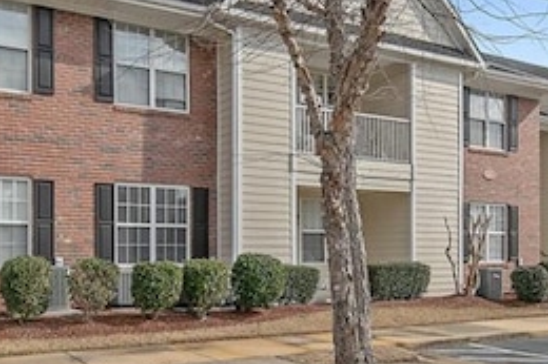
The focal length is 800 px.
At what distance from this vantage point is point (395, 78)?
19199 mm

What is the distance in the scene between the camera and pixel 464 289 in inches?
768

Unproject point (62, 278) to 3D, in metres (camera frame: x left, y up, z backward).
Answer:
(3.68, -1.67, -14.02)

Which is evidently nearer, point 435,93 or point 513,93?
point 435,93

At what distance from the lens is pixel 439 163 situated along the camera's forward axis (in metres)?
19.7

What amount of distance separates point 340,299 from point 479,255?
13.3 metres

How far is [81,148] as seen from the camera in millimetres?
14538

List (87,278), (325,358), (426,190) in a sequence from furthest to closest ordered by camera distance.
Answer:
(426,190) → (87,278) → (325,358)

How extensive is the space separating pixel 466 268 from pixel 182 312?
8738 millimetres

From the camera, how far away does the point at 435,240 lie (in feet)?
64.2

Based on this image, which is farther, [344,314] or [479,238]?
[479,238]

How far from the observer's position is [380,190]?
60.4ft

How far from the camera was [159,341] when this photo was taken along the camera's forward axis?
1159 centimetres

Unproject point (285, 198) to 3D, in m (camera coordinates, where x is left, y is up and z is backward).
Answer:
(-0.24, -0.33, -16.69)

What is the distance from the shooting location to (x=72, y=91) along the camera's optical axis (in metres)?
14.5

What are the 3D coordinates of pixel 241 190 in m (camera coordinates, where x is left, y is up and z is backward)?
(0.65, -0.15, -15.99)

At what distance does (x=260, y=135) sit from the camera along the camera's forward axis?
53.5 ft

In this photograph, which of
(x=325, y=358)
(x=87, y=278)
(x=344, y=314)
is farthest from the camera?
(x=87, y=278)

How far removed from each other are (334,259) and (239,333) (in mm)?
5710

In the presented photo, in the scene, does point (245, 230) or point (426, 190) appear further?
point (426, 190)

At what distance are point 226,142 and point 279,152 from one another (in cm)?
118

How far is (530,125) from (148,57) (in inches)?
509

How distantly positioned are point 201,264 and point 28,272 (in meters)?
2.99
